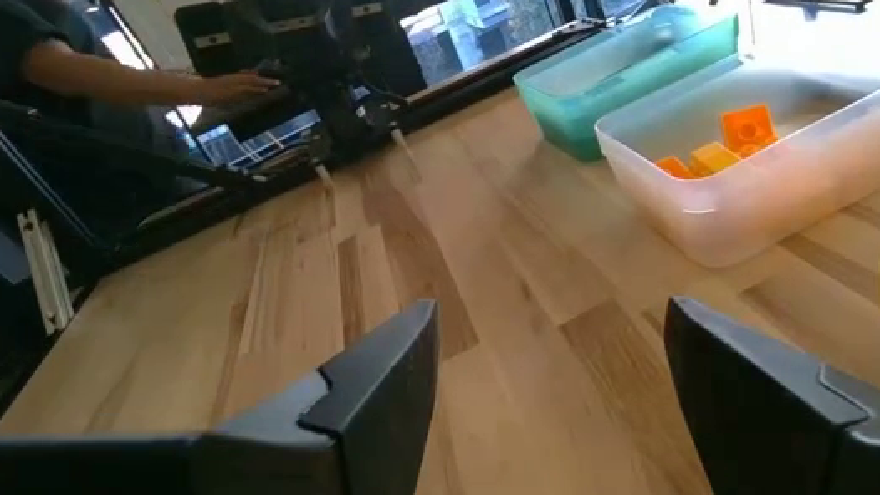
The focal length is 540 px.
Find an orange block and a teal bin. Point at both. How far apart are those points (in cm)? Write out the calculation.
Orange block: pixel (748, 124), depth ~ 37.8 cm
Teal bin: pixel (666, 27), depth ~ 56.3 cm
Gap across the image ~ 13.6 cm
Depth gap = 56.3 - 37.8 = 18.5 cm
Straight-line distance = sqrt(gap across the image**2 + depth gap**2) = sqrt(13.6**2 + 18.5**2) = 23.0 cm
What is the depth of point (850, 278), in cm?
27.8
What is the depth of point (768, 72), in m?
0.41
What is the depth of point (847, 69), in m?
0.39
